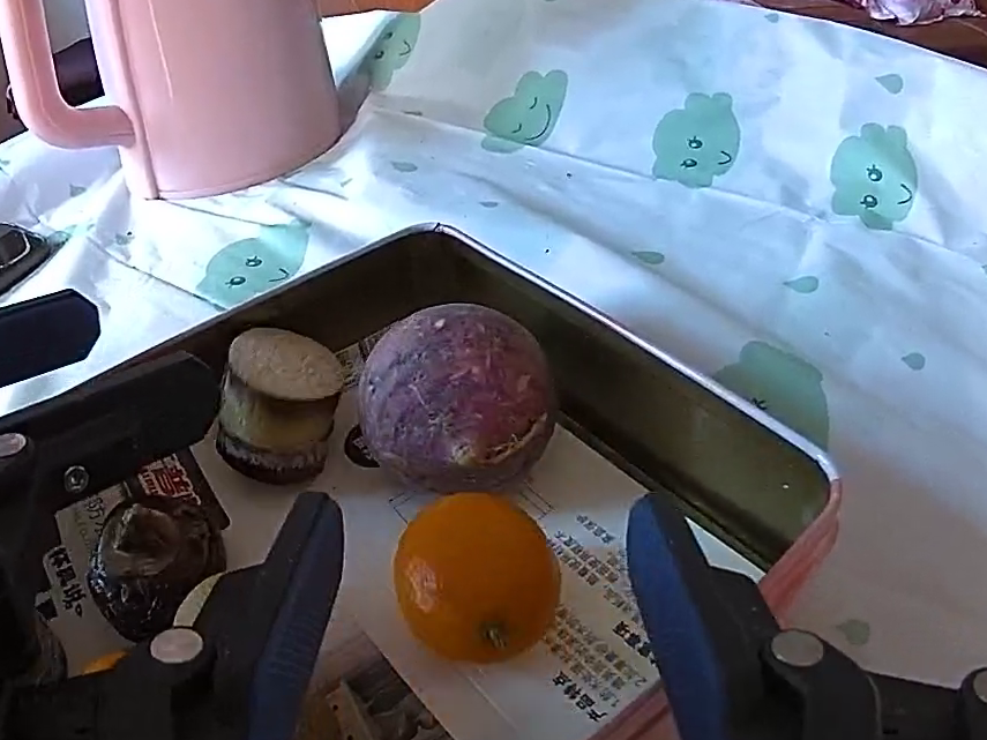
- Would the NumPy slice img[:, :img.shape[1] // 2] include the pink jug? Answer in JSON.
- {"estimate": "yes"}
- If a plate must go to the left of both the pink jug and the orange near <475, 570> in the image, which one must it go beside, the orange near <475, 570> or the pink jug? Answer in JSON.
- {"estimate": "the pink jug"}
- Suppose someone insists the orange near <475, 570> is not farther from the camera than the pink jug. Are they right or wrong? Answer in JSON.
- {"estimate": "right"}
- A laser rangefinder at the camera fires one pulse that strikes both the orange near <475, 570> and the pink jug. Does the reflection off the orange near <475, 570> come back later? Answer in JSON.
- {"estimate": "no"}
